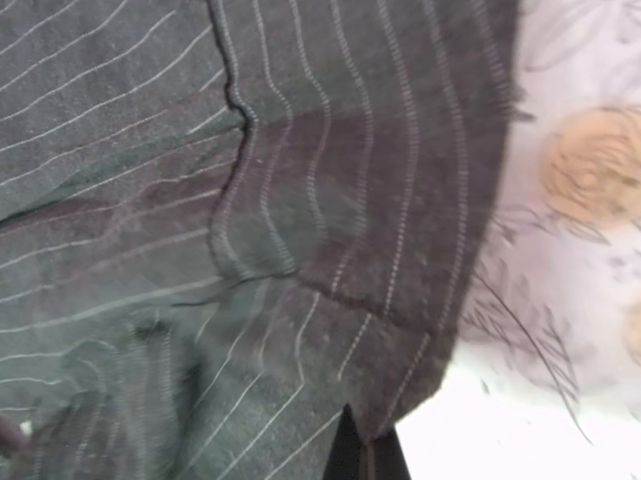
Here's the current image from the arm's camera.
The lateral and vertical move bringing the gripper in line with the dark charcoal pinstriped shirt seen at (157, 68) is 6.4 cm left and 6.5 cm up.
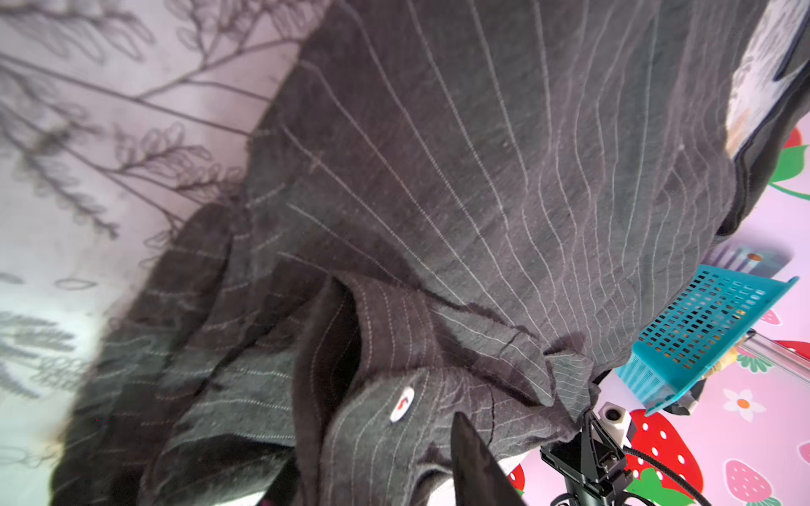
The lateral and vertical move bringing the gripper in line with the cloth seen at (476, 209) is 3.2 cm right and 5.9 cm up.
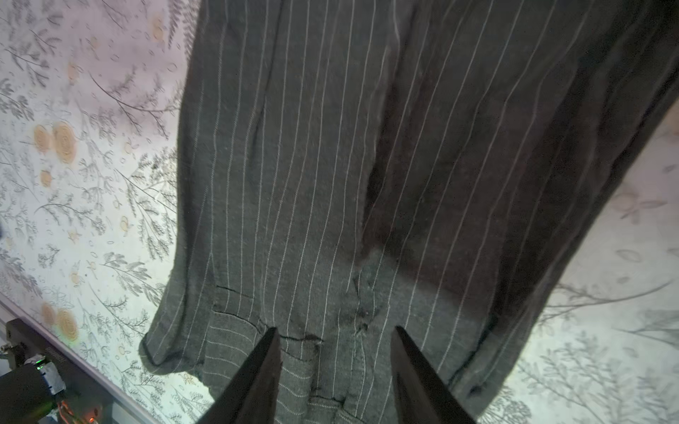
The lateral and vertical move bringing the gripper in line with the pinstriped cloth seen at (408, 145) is 4.0 cm right and 5.9 cm up.
